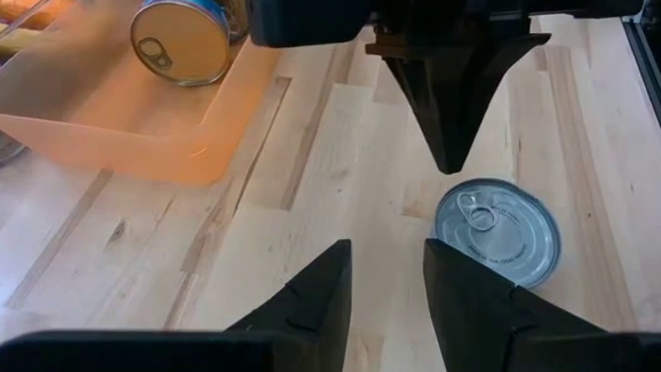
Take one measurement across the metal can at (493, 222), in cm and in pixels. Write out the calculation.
Actual span ≈ 8.4 cm
Edges: (446, 194), (557, 259)
Span in the image = √((557 − 446)² + (259 − 194)²) = 129 px
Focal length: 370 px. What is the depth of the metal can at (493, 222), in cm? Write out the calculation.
Distance = focal length × actual span / span in the image = 370 × 8.4 / 129 = 24.1 cm
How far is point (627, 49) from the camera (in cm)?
41.3
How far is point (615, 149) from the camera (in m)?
0.332
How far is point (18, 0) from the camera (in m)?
0.381
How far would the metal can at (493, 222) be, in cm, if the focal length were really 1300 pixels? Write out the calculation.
Distance = focal length × actual span / span in the image = 1300 × 8.4 / 129 = 84.7 cm
